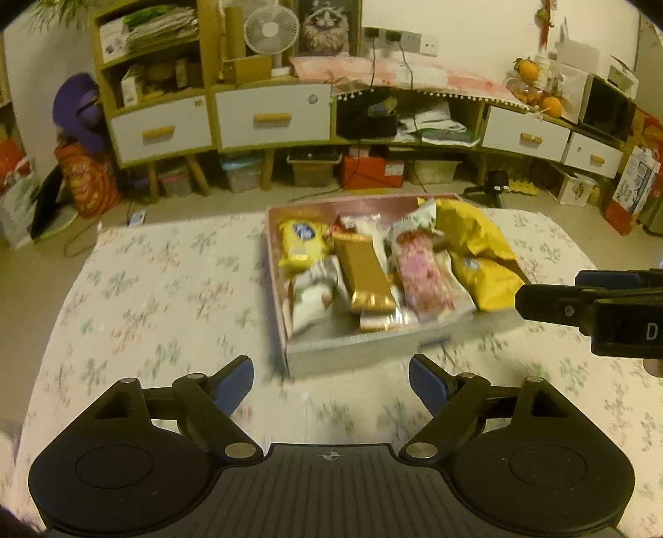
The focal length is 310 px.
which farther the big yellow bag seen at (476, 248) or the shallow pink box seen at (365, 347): the big yellow bag
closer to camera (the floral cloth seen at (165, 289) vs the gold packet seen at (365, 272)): the gold packet
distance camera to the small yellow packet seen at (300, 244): 12.7 inches
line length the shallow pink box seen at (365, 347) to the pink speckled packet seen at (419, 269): 3.3 inches
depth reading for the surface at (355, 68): 31.8 inches
